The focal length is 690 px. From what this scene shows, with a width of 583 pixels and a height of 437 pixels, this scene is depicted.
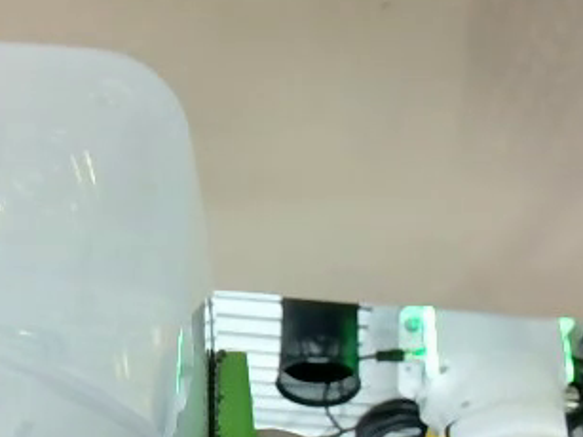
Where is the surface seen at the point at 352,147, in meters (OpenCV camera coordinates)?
(0.034, -0.039, 0.380)

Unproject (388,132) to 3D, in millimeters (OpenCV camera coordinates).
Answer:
(53, -47, 372)

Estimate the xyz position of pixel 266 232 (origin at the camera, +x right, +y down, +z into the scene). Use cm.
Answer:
(-1.5, 0.9, 42.7)

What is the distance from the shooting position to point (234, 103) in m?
0.36

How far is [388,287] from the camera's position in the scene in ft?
1.50

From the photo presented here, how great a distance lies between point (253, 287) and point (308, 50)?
0.18 metres

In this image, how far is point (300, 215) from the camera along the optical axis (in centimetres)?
41.6

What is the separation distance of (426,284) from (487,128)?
0.423 ft

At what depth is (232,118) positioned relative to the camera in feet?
1.21

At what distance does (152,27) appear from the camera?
0.33 metres

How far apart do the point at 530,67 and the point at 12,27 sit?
0.885 ft

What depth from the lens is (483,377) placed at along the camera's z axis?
1.845 feet

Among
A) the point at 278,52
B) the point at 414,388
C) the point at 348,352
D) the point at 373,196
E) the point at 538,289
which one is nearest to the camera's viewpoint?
the point at 278,52

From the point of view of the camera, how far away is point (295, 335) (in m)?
0.64

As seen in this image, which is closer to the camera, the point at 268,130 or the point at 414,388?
the point at 268,130

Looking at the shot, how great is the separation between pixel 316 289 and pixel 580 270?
18.3cm

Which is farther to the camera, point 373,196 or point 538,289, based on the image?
point 538,289

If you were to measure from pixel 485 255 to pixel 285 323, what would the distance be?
0.27 metres

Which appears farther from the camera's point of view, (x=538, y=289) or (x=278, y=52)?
(x=538, y=289)

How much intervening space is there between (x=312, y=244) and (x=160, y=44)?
6.38 inches

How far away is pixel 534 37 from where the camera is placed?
0.33 metres

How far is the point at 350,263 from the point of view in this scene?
0.44 metres

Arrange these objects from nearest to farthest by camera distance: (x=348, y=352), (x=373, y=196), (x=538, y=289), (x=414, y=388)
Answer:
1. (x=373, y=196)
2. (x=538, y=289)
3. (x=348, y=352)
4. (x=414, y=388)
